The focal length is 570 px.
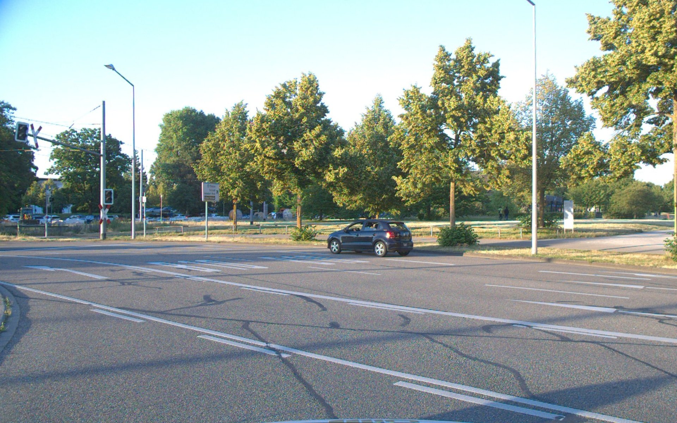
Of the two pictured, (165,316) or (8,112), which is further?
(8,112)

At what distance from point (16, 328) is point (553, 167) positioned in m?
27.5

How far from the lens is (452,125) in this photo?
24.9 meters

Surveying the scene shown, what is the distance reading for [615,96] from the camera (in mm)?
21697

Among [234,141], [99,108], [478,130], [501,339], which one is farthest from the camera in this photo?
[234,141]

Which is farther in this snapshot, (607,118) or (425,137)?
(425,137)

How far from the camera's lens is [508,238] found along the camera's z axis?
32.1 metres

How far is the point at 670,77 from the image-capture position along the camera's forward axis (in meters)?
18.0

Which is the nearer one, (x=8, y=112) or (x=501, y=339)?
(x=501, y=339)

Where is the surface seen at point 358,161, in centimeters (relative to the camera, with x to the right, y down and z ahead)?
(85, -261, 3322)

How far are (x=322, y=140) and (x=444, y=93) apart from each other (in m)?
8.50

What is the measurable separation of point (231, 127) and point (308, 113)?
43.3ft

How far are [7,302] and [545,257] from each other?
56.7ft

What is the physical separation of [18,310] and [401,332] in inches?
232

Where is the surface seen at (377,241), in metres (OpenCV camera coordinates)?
(1.30, 1.24, 22.33)

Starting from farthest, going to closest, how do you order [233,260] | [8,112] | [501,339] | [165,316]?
[8,112] → [233,260] → [165,316] → [501,339]

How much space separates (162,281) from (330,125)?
2184 cm

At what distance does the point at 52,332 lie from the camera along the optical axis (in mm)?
7193

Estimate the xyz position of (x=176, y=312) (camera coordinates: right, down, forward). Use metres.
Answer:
(-2.64, 1.56, 8.93)

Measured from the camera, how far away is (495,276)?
1513 cm

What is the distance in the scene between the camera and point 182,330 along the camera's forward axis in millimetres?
7442

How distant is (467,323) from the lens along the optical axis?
8301 mm

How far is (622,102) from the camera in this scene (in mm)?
19606
